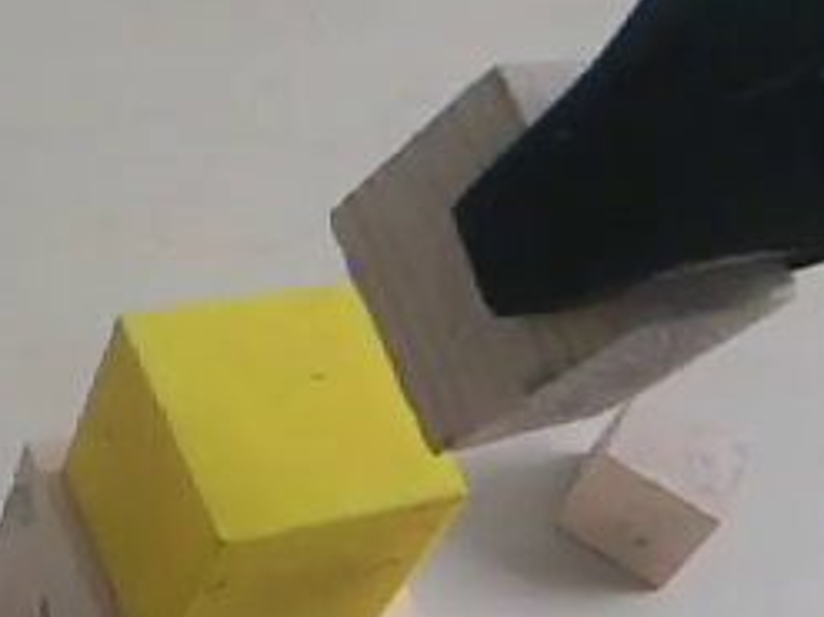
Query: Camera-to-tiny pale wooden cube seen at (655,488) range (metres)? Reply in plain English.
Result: Roughly 0.51 metres.
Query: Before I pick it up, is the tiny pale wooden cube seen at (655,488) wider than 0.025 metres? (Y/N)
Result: Y
